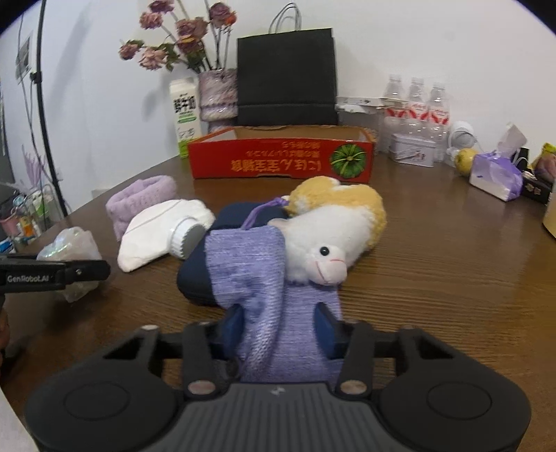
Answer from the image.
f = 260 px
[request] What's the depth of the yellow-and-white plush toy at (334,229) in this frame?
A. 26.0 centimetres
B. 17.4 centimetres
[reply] B.
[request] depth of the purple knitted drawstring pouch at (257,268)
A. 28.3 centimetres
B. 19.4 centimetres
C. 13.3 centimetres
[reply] C.
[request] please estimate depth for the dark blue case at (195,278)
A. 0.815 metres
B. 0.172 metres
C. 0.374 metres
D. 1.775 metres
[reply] B.
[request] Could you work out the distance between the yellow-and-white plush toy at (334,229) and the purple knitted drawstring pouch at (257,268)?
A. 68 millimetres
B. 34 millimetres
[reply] A.
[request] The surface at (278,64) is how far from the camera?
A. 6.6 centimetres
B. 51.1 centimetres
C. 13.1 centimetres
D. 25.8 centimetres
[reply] B.
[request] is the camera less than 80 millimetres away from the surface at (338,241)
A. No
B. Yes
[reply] A.
